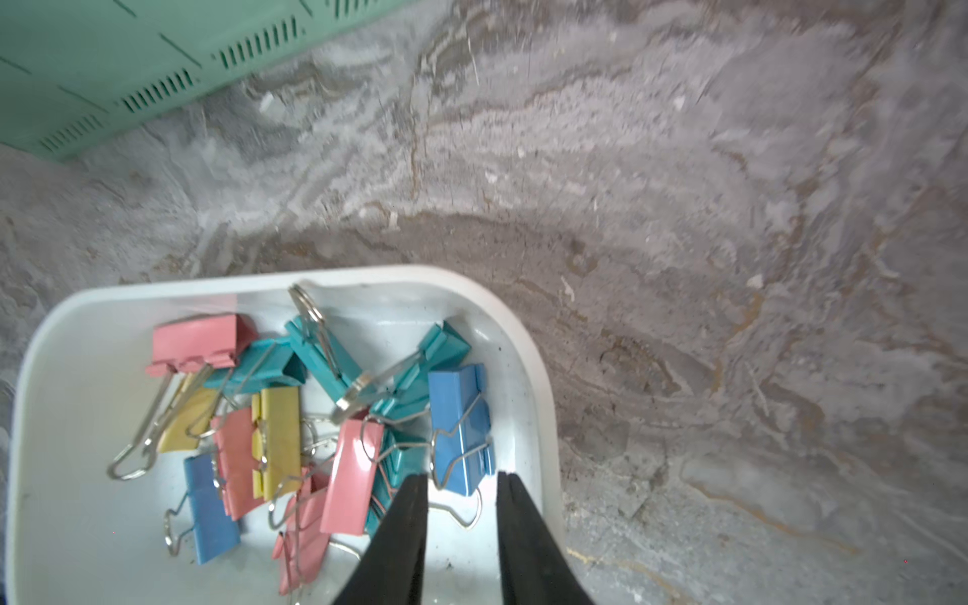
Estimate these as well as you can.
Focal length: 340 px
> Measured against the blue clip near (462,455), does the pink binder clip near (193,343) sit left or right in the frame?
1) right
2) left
2
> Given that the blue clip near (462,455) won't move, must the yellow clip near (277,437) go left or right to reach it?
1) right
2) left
1
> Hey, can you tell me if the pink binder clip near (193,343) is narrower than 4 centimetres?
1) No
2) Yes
2
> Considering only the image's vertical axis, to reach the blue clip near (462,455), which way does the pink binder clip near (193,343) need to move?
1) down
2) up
1
